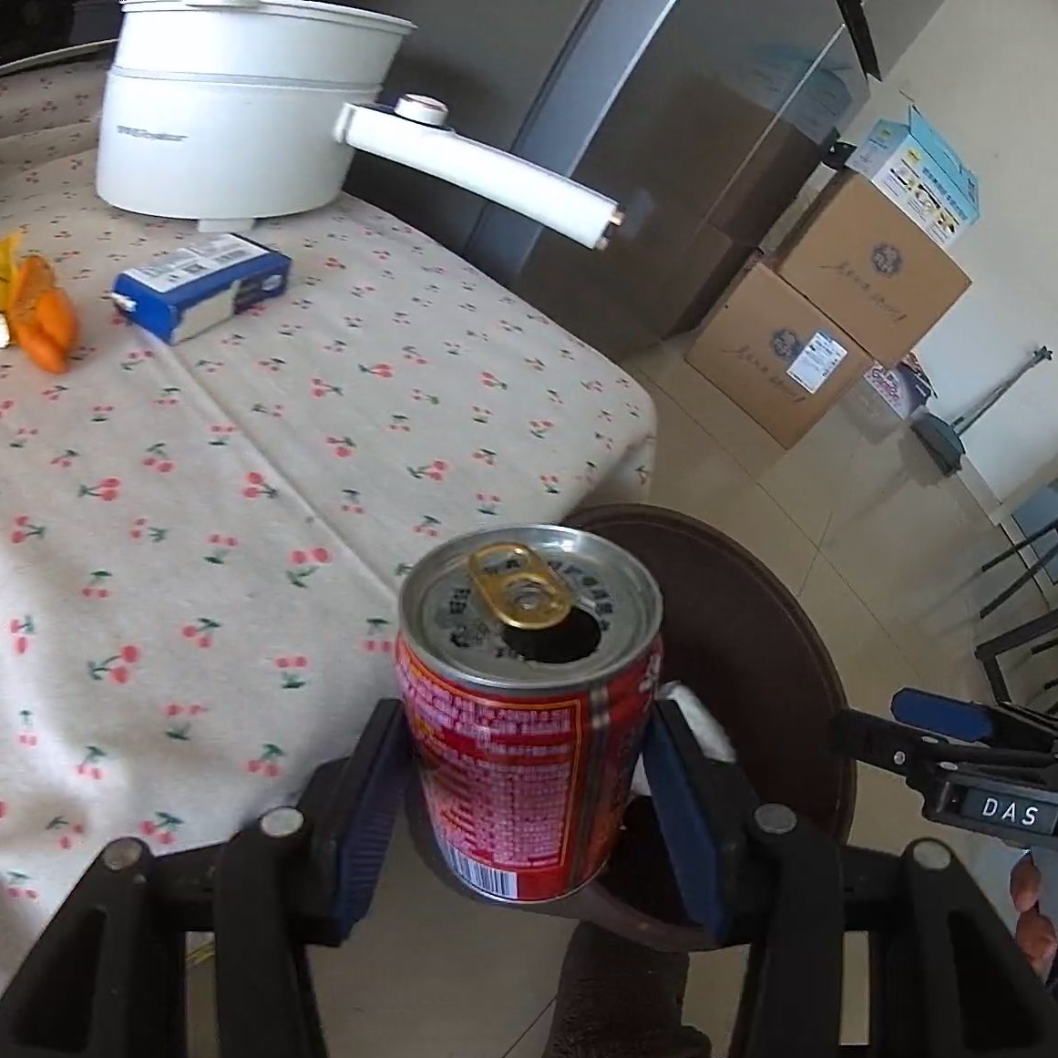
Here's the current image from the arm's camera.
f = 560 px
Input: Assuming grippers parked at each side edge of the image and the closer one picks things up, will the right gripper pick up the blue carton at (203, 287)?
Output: No.
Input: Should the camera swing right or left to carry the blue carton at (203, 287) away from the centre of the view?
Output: Right.
